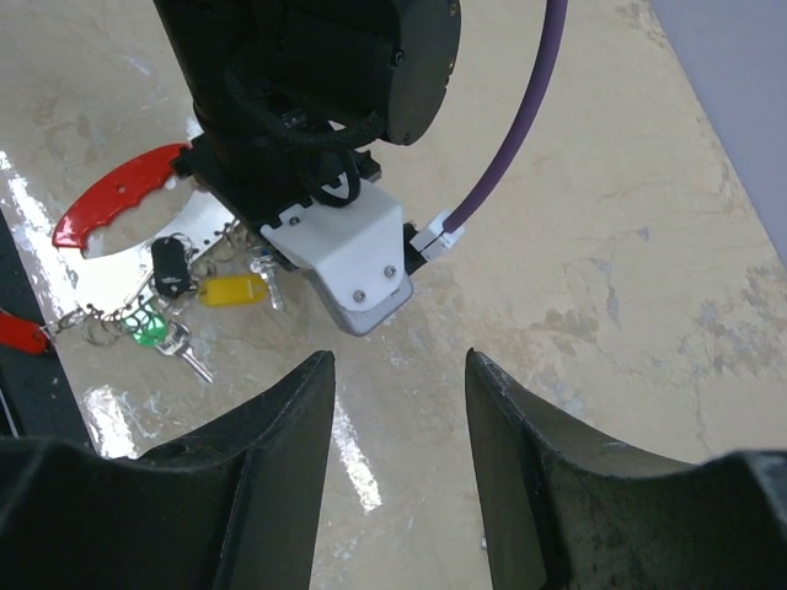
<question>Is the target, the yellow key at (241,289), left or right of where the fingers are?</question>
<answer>left</answer>
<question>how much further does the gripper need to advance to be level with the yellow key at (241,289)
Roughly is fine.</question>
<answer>0.16 m</answer>
